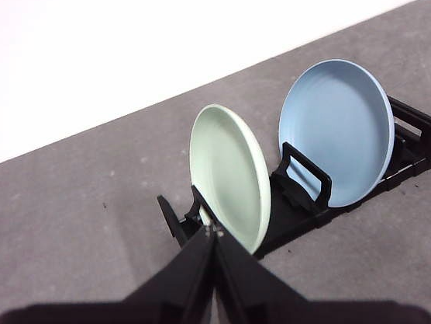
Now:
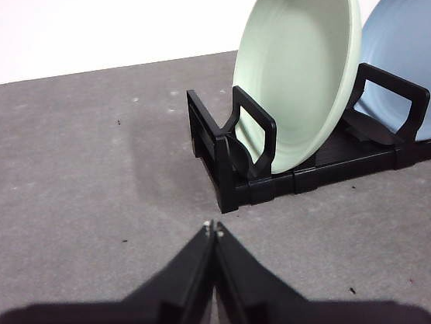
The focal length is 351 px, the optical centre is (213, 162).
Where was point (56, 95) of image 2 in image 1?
[42, 177]
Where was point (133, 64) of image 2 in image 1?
[100, 124]
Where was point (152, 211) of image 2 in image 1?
hidden
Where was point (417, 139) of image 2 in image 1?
[329, 206]
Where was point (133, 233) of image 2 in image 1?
hidden
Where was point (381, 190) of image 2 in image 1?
[308, 251]
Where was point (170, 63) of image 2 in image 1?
[132, 118]
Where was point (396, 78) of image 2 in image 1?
[309, 161]
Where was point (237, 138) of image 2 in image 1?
[202, 219]
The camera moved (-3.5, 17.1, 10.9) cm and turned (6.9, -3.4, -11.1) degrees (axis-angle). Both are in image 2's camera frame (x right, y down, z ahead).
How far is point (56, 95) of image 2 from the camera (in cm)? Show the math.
Same point in image 1: (42, 177)
Lens distortion: small
Corrected for the turn = (42, 177) rotated by (-6.9, 3.4, 11.1) degrees = (62, 188)
Parallax in y = 188 − 95 = 93 px
Pixels from centre = 188 − 162 = 26 px
Depth = (focal length × move down − pixels from centre × move ahead) / parallax = (351 × 17.1 − 26 × 10.9) / 93 = (6002.1 − 283.4) / 93 = 5718.7 / 93 = 61.5 cm
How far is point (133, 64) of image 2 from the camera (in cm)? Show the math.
Same point in image 1: (100, 124)
Lens distortion: small
Corrected for the turn = (100, 124) rotated by (-6.9, 3.4, 11.1) degrees = (128, 148)
Parallax in y = 148 − 64 = 84 px
Pixels from centre = 148 − 162 = -14 px
Depth = (focal length × move down − pixels from centre × move ahead) / parallax = (351 × 17.1 − (-14) × 10.9) / 84 = (6002.1 − (-152.6)) / 84 = 6154.7 / 84 = 73.3 cm
